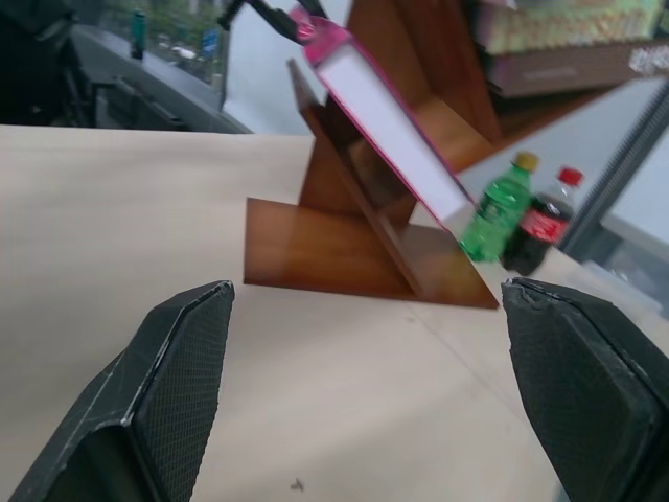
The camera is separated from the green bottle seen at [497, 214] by 52.8cm.
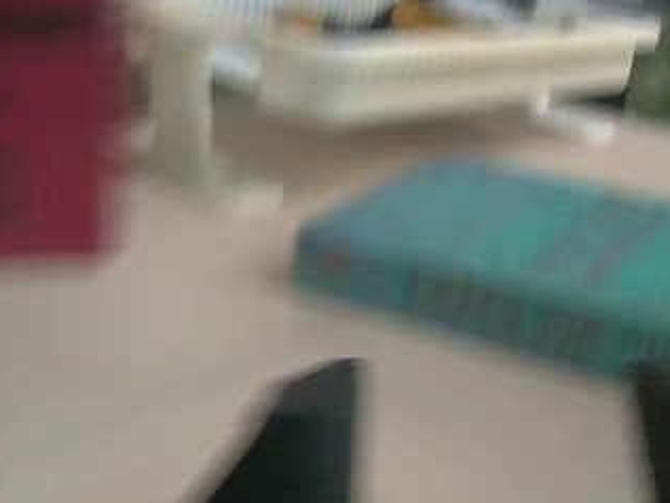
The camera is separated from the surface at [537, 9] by 76.1cm.
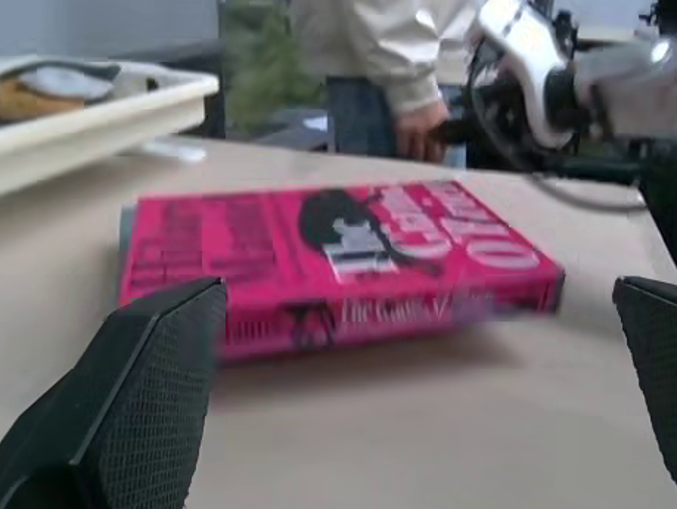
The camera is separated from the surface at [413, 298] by 29.8cm.
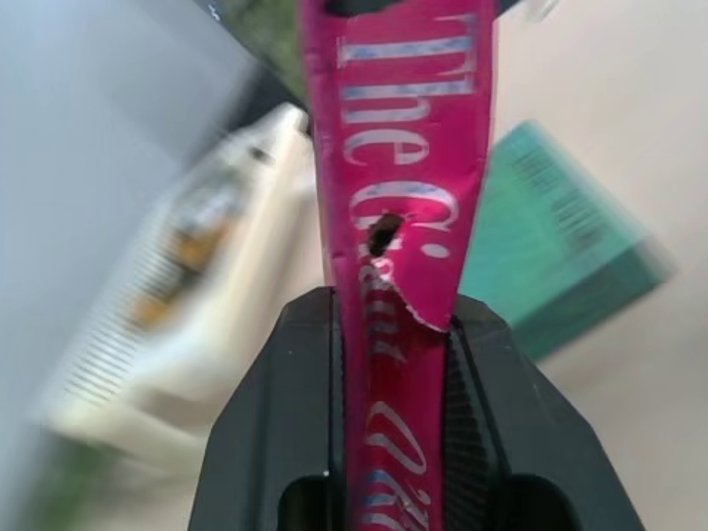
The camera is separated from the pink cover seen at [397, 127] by 7.7cm.
